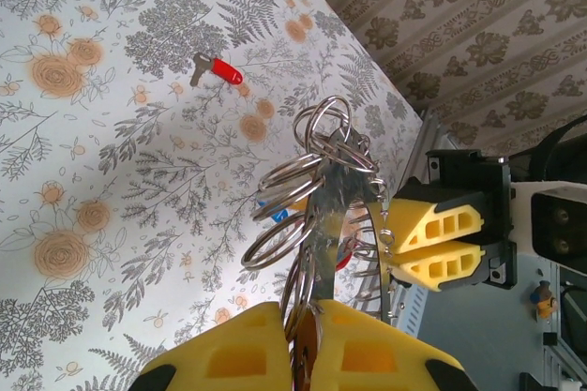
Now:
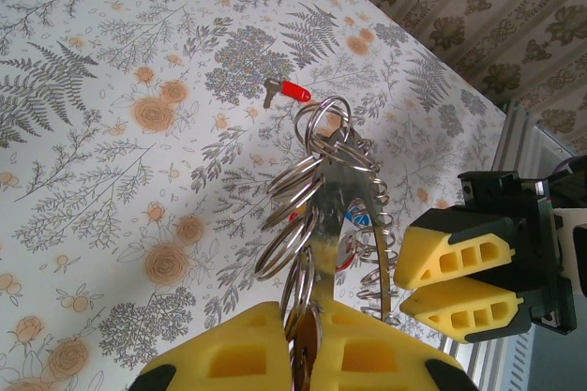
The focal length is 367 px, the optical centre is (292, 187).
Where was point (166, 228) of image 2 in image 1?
[64, 212]
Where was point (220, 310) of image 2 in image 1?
[122, 306]
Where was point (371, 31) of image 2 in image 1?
[311, 18]
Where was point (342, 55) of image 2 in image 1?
[279, 39]
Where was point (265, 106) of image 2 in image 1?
[192, 83]
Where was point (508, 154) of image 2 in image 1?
[419, 159]
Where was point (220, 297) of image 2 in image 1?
[124, 292]
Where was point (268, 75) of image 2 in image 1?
[199, 49]
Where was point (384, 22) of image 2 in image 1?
[325, 11]
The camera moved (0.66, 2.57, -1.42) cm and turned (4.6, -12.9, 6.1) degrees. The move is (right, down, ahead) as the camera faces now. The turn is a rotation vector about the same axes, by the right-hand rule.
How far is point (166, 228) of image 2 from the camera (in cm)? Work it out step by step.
Same point in image 1: (64, 212)
Lens distortion: small
Corrected for the turn = (64, 212) rotated by (-4.6, 12.9, -6.1) degrees = (169, 256)
Shift in y = 256 - 228 = 28 px
Pixels from centre = 256 - 187 = 69 px
Depth = (focal length * move down - pixels from centre * move ahead) / shift = (367 * 2.57 - 69 * (-1.42)) / 28 = (943.19 - (-97.98)) / 28 = 1041.17 / 28 = 37.2 cm
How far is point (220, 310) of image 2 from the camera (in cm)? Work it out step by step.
Same point in image 1: (122, 306)
Lens distortion: small
Corrected for the turn = (122, 306) rotated by (-4.6, 12.9, -6.1) degrees = (225, 342)
Shift in y = 342 - 310 = 32 px
Pixels from centre = 342 - 187 = 155 px
Depth = (focal length * move down - pixels from centre * move ahead) / shift = (367 * 2.57 - 155 * (-1.42)) / 32 = (943.19 - (-220.1)) / 32 = 1163.29 / 32 = 36.4 cm
